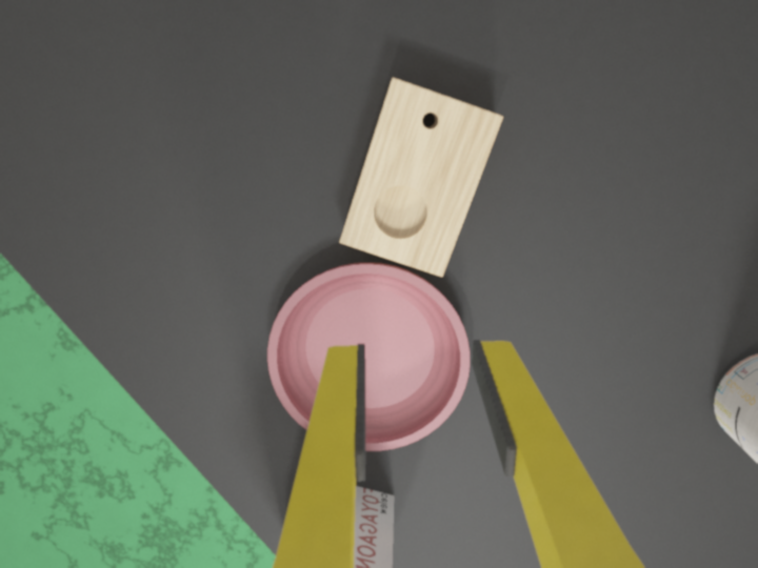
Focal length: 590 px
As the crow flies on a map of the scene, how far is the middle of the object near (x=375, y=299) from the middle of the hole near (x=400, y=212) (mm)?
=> 79
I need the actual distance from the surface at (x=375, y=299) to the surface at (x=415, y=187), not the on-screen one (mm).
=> 68
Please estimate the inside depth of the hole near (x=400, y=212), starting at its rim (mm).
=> 6
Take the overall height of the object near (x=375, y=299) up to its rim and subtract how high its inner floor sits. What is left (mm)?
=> 15
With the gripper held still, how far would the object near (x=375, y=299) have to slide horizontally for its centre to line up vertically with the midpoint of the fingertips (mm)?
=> 70
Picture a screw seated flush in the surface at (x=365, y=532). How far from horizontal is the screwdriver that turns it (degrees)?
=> 0
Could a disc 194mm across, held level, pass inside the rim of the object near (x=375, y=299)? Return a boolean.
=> False
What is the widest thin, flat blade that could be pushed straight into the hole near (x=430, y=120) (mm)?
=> 7
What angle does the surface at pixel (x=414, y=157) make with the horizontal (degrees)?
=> 0
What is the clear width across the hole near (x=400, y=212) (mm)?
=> 24
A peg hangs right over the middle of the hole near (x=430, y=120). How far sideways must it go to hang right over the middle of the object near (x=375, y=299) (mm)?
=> 121
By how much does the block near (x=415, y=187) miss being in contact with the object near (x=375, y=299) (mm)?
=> 5
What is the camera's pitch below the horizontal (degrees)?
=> 73
